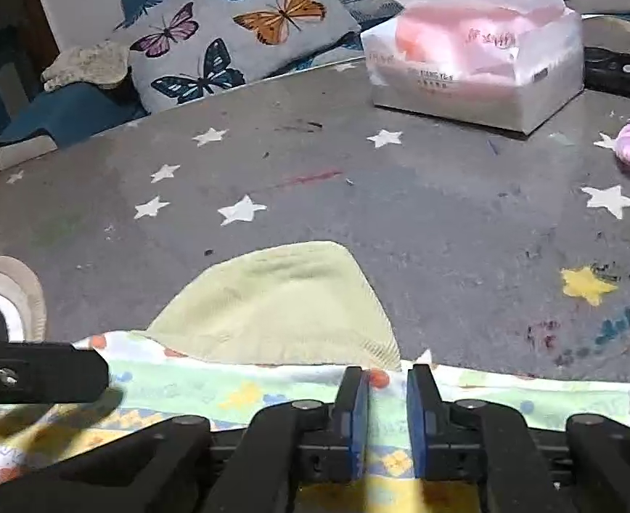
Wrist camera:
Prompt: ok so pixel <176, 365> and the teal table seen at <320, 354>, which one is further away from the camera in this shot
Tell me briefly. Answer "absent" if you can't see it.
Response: absent

Prompt: At which pixel can you see a pink tissue pack, and how far away, in centimetres? Answer "absent" if you can't see it.
Response: <478, 67>, 27.8 cm

Prompt: Point to the grey star-printed table. Answer "absent" if you can't see it.
Response: <456, 220>

Prompt: What's the distance to pixel <251, 388> from the camera position? Use centimetres. Tell me briefly.
Response: 16.4 cm.

